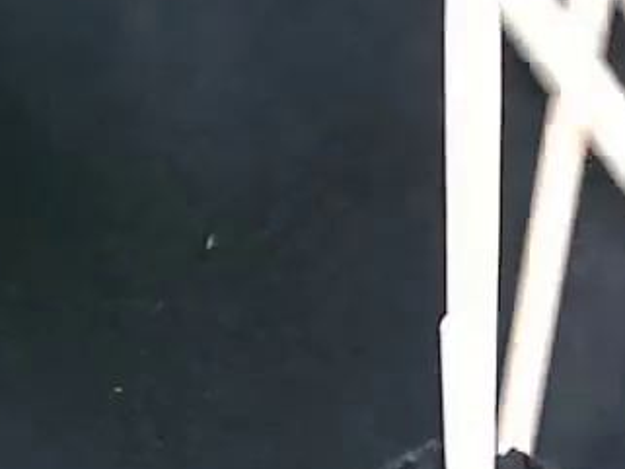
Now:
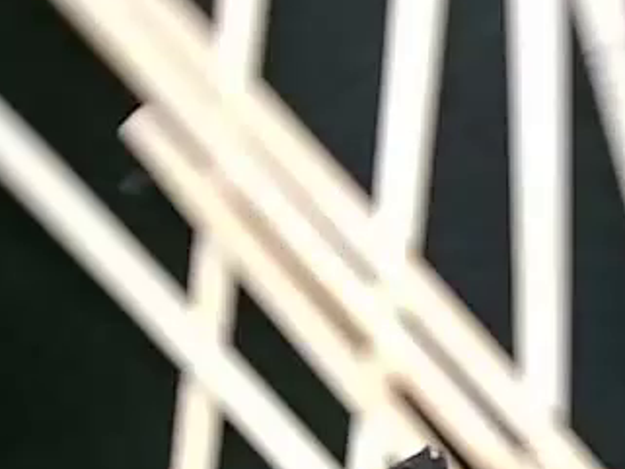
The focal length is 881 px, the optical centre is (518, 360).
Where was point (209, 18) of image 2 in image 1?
out of view
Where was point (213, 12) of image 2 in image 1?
out of view
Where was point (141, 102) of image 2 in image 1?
out of view
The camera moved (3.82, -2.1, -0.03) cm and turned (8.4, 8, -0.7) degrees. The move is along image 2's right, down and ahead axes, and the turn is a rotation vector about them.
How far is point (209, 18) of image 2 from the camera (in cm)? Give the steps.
Match in image 1: out of view, so can't triangulate
Depth ≈ 14.3 cm
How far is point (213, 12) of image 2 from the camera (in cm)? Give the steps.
Match in image 1: out of view, so can't triangulate
Depth ≈ 14.3 cm
